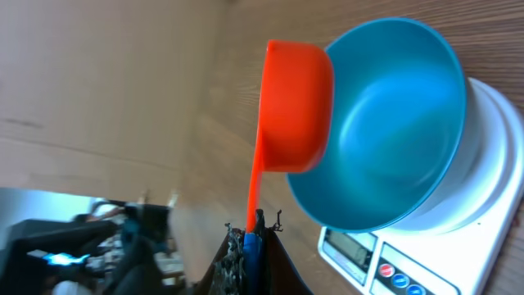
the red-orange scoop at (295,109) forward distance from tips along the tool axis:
0.03 meters
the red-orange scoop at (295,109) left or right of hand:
right
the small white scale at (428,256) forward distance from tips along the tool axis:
0.09 meters
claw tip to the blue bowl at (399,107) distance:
0.21 meters
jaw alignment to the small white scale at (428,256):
right: 0.14 meters / down: 0.10 meters
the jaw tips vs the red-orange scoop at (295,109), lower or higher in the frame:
lower
